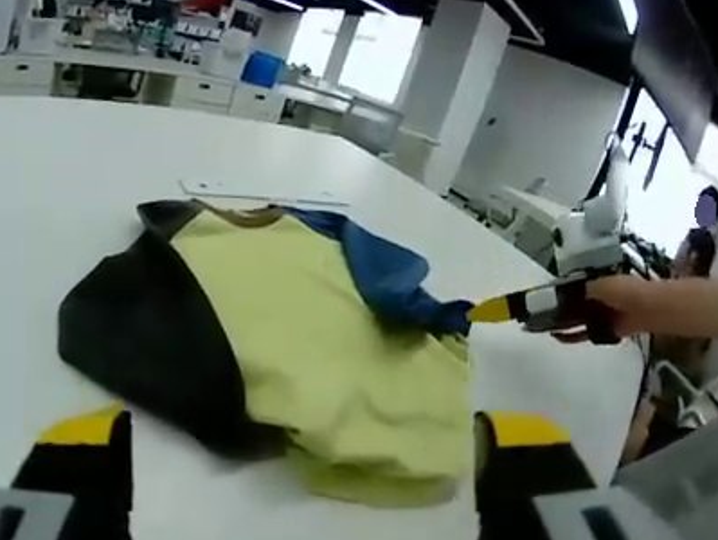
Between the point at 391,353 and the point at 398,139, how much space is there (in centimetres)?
401.5

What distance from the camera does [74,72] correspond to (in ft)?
6.96

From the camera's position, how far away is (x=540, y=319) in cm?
36.0

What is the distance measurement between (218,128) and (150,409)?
799 mm

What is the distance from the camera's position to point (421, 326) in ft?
1.23

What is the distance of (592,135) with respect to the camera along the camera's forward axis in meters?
4.17

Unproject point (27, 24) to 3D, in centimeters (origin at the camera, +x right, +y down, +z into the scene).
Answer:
(-179.2, -140.1, 115.6)

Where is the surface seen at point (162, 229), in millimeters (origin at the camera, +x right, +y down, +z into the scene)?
(-192, -40, 337)

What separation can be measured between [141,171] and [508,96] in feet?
18.60

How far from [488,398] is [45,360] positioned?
36.6cm

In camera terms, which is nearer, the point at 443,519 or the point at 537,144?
the point at 443,519

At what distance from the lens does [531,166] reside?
4.81 meters

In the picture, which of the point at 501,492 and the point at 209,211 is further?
the point at 209,211

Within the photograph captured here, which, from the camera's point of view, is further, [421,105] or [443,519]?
[421,105]

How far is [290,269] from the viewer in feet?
1.28

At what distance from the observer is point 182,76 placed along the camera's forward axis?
6.342 ft

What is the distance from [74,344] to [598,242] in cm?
46.1

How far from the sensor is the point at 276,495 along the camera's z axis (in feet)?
0.60

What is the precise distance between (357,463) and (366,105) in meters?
2.98

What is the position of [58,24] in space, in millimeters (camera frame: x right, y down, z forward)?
(-1661, -1431, 1308)

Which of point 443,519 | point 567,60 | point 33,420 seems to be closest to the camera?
point 33,420

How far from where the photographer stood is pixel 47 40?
1312mm

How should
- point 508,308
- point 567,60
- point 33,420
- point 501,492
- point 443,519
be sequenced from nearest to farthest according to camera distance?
point 501,492
point 33,420
point 443,519
point 508,308
point 567,60
